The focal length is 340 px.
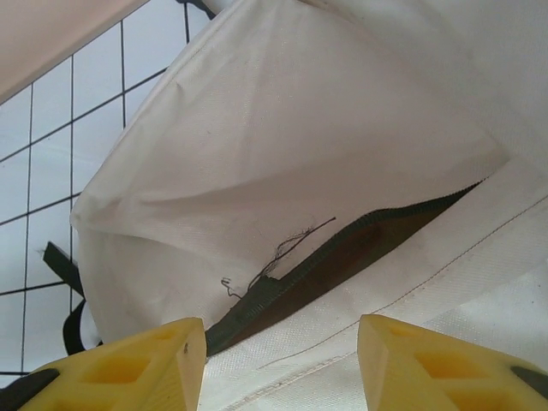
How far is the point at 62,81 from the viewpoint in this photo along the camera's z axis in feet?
1.482

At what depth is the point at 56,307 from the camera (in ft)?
1.285

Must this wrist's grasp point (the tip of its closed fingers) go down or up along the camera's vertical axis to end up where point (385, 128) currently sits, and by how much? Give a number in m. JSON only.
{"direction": "up", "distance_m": 0.075}

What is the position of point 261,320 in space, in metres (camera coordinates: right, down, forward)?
(-0.005, 0.047, 0.143)

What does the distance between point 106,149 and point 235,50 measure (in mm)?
240

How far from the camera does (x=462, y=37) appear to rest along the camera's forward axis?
178 millimetres

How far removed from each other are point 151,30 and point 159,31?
14 millimetres

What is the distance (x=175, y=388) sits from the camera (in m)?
0.069

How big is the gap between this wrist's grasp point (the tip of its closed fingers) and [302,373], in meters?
0.086

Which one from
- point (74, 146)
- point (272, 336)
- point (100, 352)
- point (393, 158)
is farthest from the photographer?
point (74, 146)

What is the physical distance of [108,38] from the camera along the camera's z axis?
1.355ft

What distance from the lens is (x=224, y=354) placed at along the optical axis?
140 mm

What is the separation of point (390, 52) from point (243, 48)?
0.090 meters

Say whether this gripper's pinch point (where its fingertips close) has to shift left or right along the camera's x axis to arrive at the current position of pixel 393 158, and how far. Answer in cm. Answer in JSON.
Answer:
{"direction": "right", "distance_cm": 5.7}

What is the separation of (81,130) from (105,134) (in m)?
0.050

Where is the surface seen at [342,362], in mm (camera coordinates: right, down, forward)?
(33, 74, 163)

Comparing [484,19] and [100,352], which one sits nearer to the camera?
[100,352]

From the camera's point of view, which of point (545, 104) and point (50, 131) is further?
point (50, 131)

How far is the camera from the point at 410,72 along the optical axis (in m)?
0.171

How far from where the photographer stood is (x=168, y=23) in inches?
14.18

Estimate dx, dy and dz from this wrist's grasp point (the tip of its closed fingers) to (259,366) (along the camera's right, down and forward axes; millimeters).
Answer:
(-8, 32, 49)

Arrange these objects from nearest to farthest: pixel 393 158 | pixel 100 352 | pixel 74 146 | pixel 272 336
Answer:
pixel 100 352 → pixel 272 336 → pixel 393 158 → pixel 74 146

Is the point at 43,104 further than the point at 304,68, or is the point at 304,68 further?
the point at 43,104

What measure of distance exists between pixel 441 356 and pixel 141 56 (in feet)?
1.341

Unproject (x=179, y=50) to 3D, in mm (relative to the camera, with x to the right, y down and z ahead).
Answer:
(-97, -163, 346)

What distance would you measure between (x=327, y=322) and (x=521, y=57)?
16.6 cm

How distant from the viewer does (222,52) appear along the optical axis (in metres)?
0.221
